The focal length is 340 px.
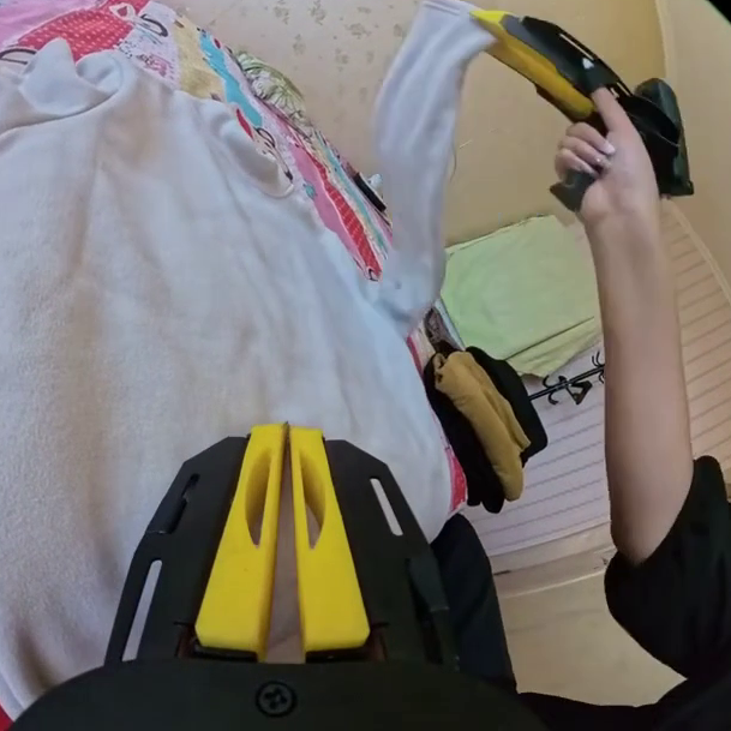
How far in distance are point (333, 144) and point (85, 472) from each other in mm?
1760

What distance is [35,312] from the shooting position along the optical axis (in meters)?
0.071

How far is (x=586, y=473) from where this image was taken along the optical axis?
2206mm

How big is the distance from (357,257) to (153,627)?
680mm

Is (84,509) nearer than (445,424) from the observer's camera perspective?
Yes

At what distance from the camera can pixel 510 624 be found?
1.142 metres

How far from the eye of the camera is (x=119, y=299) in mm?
110

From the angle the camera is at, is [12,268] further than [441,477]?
No

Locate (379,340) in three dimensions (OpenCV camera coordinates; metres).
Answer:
(0.018, -0.031, 0.417)

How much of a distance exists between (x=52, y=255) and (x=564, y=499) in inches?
114.15

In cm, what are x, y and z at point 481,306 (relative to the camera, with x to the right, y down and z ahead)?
(79.2, -41.2, 228.7)

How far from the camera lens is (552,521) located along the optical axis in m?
2.272

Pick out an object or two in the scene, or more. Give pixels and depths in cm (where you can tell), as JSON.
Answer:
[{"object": "white thermal shirt", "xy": [155, 304], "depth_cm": 12.7}, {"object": "sleeve", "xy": [413, 172]}]

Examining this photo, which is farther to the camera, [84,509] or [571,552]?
[571,552]

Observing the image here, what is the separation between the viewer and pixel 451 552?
503 mm

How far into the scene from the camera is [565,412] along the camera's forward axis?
7.524 feet

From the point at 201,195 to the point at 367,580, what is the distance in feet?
0.827

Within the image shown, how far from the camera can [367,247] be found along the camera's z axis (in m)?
0.790
